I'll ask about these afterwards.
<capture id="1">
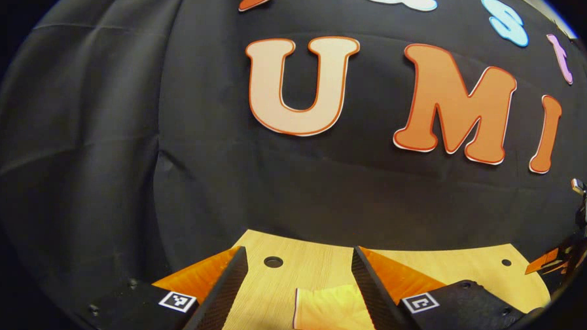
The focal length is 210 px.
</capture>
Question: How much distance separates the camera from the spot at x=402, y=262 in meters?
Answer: 0.531

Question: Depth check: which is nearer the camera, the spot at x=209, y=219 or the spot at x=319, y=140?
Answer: spot at x=319, y=140

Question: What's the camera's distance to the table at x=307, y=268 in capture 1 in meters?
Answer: 0.528

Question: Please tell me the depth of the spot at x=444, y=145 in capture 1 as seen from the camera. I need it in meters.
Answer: 0.440

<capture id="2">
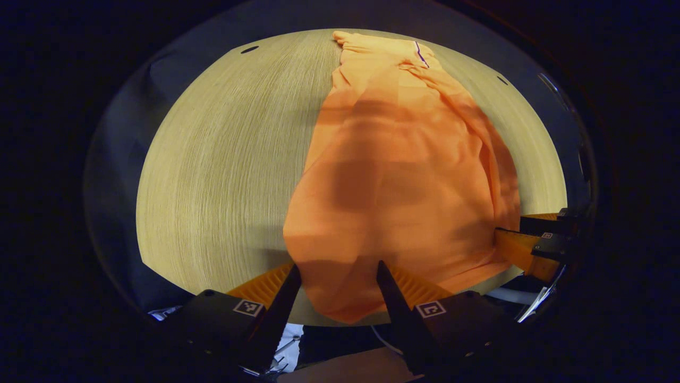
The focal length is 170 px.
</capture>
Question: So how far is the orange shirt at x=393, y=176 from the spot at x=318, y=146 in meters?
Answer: 0.077

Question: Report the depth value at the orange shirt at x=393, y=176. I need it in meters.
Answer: 0.147

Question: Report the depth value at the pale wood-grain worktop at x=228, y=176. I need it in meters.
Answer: 0.153

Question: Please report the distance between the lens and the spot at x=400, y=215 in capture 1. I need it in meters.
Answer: 0.571

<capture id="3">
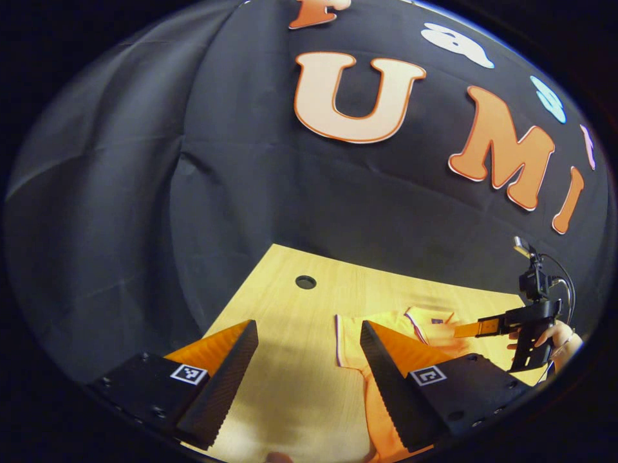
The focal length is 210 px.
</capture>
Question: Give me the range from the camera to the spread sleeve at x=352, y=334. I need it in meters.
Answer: 0.370

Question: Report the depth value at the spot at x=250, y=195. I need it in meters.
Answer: 0.540

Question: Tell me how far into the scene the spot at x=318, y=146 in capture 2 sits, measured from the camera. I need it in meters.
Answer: 0.156

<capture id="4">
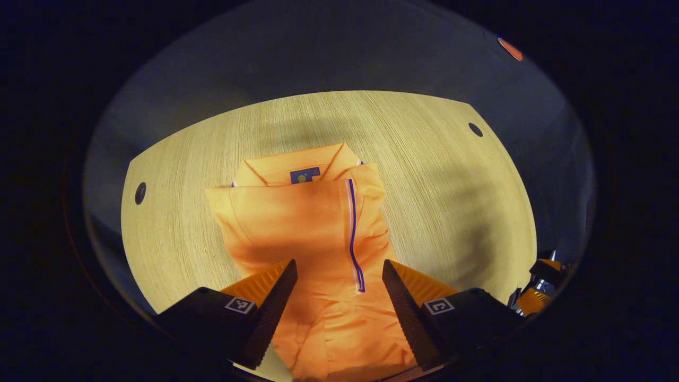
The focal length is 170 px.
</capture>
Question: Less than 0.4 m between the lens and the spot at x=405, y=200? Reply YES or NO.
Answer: YES

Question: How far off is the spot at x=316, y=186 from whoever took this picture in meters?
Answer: 0.203

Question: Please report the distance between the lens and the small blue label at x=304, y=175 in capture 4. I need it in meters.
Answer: 0.228

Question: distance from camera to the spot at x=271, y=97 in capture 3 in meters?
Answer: 0.416

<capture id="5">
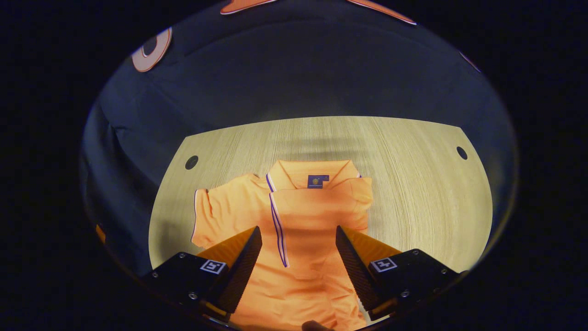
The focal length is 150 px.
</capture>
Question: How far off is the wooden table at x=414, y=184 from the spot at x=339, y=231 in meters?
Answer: 0.225

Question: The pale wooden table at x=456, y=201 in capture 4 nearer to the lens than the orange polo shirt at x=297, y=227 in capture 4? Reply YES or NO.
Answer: NO

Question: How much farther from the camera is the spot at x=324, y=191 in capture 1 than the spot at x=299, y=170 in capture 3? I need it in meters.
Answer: 0.086

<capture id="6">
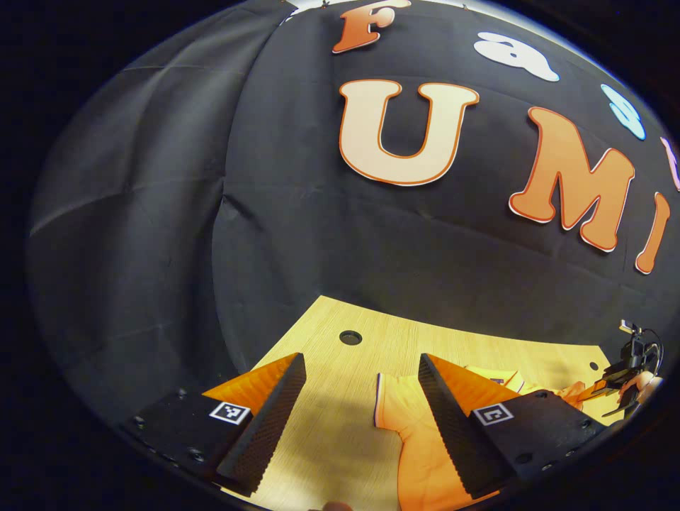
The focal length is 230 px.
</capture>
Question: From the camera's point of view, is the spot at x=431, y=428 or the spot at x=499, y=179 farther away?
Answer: spot at x=499, y=179

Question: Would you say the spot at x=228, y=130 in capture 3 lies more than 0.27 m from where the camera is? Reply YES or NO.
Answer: YES

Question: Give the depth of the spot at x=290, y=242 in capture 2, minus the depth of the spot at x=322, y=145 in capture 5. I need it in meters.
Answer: -0.195

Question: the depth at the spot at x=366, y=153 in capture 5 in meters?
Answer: 0.297

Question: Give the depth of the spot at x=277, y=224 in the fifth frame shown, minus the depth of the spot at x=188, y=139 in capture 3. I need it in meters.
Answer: -0.201

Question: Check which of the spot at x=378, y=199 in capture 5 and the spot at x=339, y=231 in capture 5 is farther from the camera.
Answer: spot at x=378, y=199 in capture 5

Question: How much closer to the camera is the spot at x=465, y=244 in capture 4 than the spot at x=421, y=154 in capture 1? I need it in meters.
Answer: 0.257

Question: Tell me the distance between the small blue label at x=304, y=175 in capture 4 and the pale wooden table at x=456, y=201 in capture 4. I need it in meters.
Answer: 0.258

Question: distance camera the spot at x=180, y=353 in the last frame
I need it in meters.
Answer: 0.500

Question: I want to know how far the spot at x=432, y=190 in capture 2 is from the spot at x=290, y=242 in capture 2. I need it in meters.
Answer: 0.138

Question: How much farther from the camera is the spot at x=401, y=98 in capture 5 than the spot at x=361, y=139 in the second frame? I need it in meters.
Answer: 0.115

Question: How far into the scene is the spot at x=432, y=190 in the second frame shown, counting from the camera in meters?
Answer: 0.143

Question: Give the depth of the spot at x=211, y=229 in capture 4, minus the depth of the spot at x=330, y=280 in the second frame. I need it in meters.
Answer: 0.063

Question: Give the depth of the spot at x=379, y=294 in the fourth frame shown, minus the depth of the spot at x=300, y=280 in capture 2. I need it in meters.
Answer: 0.050

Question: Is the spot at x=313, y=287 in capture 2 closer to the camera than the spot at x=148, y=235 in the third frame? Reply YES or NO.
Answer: YES

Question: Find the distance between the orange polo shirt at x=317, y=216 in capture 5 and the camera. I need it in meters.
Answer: 0.227

